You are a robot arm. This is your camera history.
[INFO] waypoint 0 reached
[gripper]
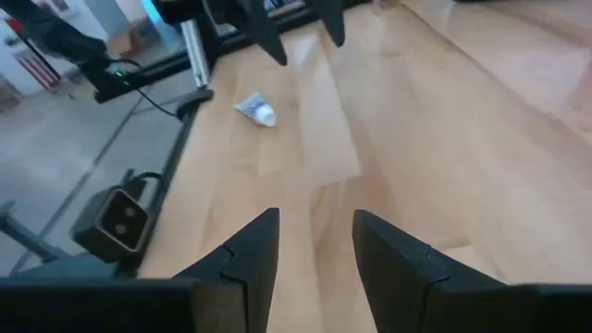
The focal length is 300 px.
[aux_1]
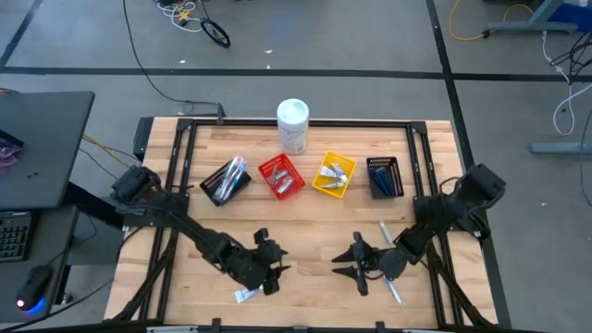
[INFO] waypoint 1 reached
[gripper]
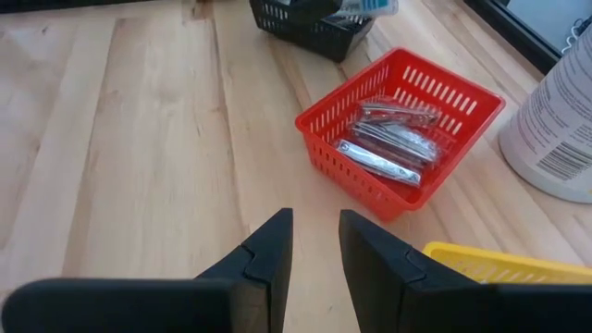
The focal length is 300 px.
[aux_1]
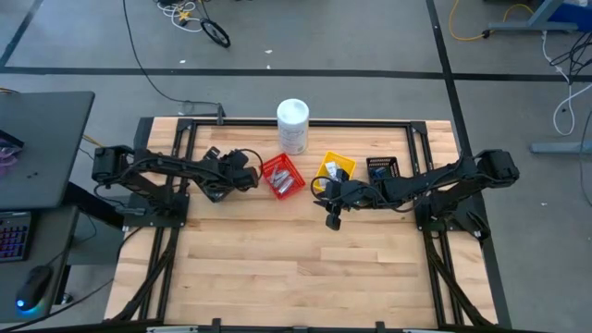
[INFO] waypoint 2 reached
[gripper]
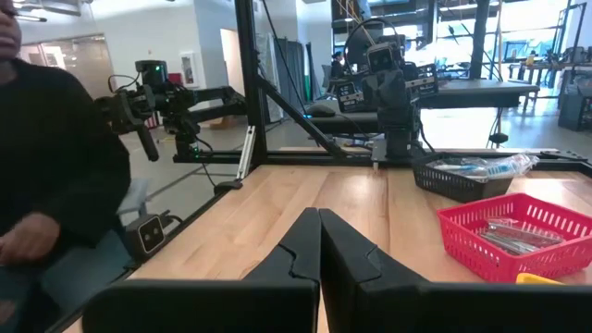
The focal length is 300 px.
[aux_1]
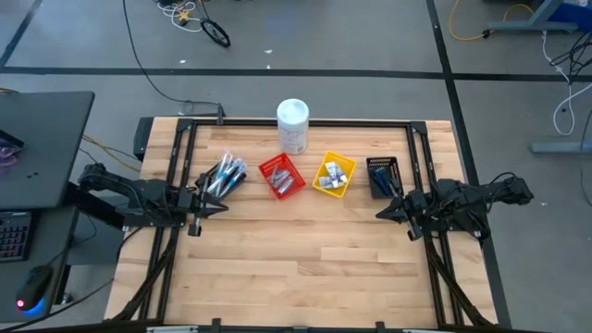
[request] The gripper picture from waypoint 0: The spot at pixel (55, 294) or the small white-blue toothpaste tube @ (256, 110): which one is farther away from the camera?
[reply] The small white-blue toothpaste tube @ (256, 110).
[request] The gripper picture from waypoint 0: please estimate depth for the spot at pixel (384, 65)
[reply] Around 34.7 cm.
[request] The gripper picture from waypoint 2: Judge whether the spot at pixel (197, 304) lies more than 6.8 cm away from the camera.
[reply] Nope.
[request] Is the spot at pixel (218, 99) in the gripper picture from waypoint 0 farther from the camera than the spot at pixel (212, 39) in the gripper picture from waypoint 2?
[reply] Nope.
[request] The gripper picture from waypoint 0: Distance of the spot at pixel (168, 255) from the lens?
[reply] Around 24.3 cm.
